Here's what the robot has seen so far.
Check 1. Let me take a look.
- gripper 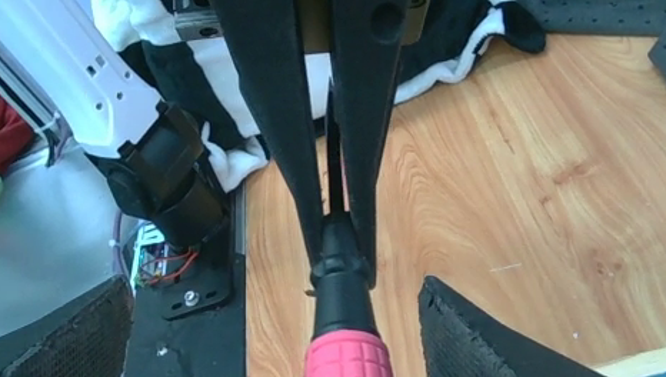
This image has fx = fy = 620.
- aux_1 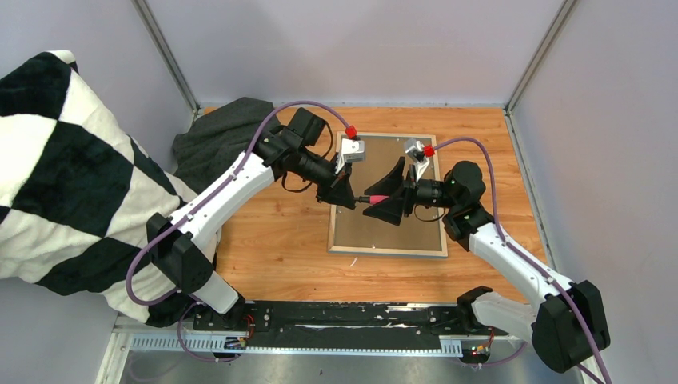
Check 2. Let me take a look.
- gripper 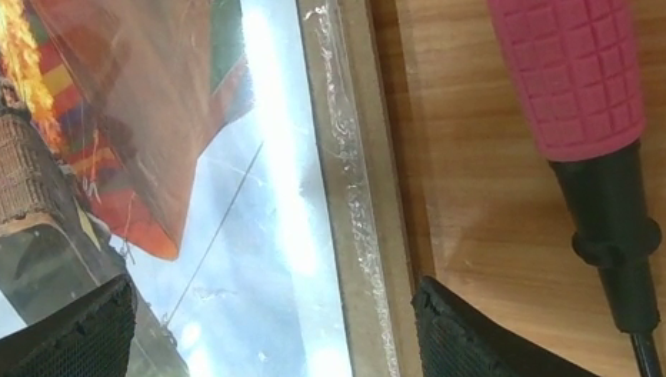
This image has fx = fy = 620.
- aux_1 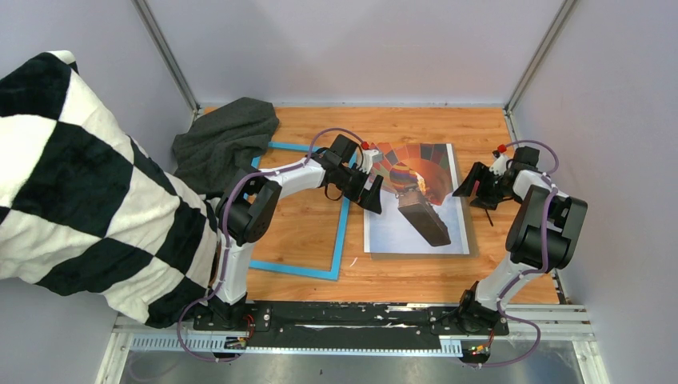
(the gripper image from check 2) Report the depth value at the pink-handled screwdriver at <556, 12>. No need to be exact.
Approximately 10 cm
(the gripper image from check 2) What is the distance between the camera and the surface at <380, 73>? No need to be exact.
Approximately 14 cm
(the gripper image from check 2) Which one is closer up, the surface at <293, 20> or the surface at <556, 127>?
The surface at <556, 127>
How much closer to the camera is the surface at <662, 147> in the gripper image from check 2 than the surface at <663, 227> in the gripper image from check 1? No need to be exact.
30 cm
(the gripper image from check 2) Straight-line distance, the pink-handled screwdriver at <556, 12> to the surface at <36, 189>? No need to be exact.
Approximately 20 cm
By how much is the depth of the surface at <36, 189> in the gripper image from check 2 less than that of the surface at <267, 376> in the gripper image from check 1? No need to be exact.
24 cm
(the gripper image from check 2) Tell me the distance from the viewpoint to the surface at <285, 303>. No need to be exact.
Approximately 18 cm
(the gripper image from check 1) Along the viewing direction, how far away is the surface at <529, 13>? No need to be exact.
Approximately 60 cm
